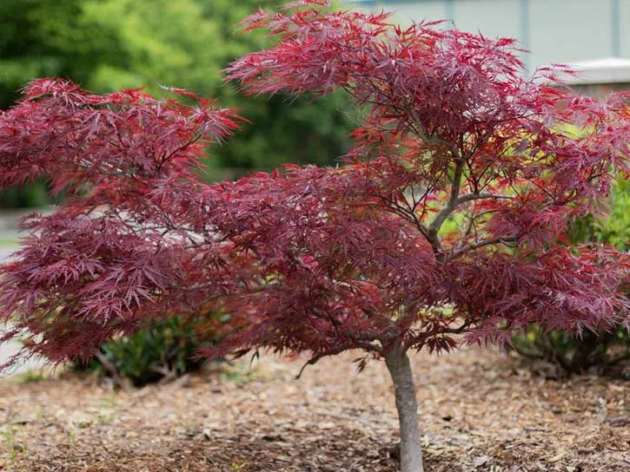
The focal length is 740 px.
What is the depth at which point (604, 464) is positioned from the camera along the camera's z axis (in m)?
3.48

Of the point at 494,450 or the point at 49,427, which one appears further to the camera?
the point at 49,427

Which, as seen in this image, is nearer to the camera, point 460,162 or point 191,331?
point 460,162

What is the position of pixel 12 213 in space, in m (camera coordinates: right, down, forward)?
(-8.79, -0.64, 21.52)

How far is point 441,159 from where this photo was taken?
9.90 feet

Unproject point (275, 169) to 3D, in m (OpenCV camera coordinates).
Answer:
(-0.17, -0.28, 3.14)

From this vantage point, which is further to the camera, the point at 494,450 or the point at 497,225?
the point at 494,450

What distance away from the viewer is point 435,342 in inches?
131

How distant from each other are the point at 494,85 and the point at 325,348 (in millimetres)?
1466

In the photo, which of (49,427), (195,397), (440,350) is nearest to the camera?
(440,350)

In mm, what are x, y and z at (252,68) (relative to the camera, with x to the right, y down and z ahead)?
(-246, -657, 2906)

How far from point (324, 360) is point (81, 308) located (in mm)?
3794

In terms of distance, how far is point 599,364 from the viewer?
5.05 m

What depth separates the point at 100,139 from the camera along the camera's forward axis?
125 inches

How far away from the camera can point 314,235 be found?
2838mm

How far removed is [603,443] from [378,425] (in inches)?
53.4

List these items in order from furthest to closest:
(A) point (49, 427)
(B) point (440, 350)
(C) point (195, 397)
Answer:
(C) point (195, 397)
(A) point (49, 427)
(B) point (440, 350)

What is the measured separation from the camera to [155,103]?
3.15 meters

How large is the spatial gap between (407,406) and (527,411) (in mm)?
1392

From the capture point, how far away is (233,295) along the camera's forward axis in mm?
3412

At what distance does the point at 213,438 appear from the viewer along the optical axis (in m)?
4.27

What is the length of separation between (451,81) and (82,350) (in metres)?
1.92

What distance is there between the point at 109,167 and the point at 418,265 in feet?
4.84
